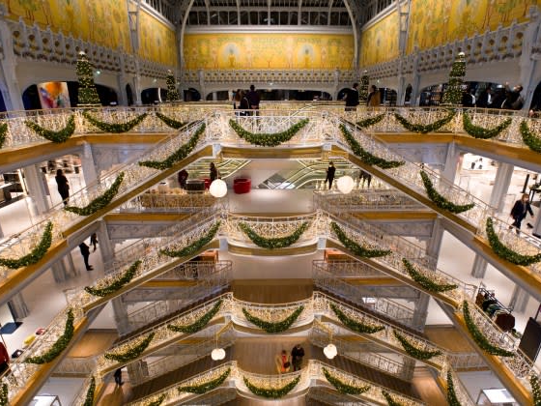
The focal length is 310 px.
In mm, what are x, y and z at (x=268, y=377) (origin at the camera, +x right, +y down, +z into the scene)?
(-82, 6772, 12209)

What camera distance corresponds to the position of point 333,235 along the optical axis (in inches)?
457

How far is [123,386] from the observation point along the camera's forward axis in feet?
45.2

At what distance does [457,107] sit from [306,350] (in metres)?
12.0

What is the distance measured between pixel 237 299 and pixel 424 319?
27.8 feet

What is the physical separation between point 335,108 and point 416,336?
31.0 ft

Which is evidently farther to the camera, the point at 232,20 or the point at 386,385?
the point at 232,20

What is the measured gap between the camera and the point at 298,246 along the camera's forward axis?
11.5 m

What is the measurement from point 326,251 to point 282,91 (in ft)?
83.2

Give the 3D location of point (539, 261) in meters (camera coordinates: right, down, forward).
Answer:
(6.34, 1.38, 7.26)

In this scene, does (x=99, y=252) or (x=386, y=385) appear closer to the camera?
(x=386, y=385)

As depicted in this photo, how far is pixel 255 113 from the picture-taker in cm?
1093

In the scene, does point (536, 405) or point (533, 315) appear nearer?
point (536, 405)

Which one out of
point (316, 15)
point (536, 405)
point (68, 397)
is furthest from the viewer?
point (316, 15)

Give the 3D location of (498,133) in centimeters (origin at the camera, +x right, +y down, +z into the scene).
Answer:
(682, -207, 926)

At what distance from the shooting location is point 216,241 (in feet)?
38.4

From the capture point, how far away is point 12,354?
11317 mm

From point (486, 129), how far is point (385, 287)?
26.1 ft

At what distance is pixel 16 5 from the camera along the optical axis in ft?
40.7

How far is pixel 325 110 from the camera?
35.2ft

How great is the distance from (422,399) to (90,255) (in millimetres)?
16924

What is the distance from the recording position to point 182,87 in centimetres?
3309

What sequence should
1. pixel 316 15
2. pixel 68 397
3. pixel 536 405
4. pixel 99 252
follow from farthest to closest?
pixel 316 15 → pixel 99 252 → pixel 68 397 → pixel 536 405
